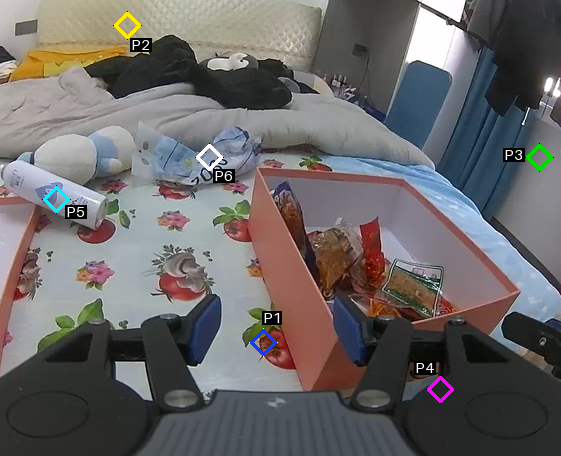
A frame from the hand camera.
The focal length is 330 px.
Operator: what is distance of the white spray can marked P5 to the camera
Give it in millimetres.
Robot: ~429 mm
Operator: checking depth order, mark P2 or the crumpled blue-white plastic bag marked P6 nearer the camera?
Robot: the crumpled blue-white plastic bag marked P6
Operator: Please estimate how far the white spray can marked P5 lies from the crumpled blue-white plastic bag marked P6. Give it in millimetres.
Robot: ~311 mm
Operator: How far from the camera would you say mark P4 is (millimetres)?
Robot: ~58 mm
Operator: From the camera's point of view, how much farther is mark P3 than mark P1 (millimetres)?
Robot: ~1309 mm
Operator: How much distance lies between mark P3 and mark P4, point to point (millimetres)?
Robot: ~2452 mm
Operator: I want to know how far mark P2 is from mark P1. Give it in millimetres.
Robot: ~1919 mm
